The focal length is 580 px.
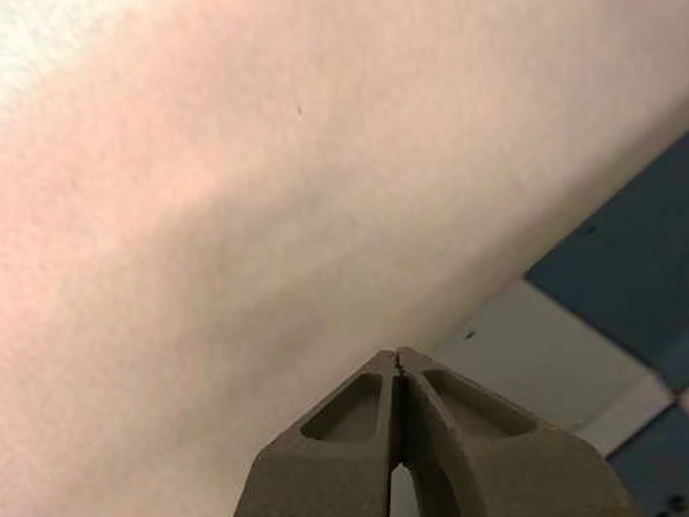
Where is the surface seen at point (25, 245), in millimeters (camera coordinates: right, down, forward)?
(-103, -4, 188)

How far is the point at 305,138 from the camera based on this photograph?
7.32 inches

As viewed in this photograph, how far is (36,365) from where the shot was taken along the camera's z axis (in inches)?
7.76

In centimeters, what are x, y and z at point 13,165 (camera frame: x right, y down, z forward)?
(-10.3, -2.9, 18.2)

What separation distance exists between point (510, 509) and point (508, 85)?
0.15 metres

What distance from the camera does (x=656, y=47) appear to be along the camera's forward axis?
18.7cm

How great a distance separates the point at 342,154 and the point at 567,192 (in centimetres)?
7.9

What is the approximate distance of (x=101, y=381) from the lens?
0.20 meters

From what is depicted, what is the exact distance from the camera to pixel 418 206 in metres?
0.19

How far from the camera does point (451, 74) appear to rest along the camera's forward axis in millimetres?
184

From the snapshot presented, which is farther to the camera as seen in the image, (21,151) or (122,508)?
(122,508)

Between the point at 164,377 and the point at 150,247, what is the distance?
0.05m

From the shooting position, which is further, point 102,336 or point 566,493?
point 102,336

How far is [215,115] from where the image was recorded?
183 mm

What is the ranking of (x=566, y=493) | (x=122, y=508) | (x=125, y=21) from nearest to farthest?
(x=566, y=493), (x=125, y=21), (x=122, y=508)

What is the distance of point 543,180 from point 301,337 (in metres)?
0.10

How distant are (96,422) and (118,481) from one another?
25 mm

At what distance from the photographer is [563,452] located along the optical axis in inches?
3.12

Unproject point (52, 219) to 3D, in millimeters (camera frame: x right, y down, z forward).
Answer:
(-94, -12, 186)

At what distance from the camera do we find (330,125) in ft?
0.61

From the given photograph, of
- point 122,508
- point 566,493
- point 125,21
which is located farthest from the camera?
point 122,508

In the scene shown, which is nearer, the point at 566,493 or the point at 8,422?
the point at 566,493

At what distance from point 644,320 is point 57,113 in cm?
17.5
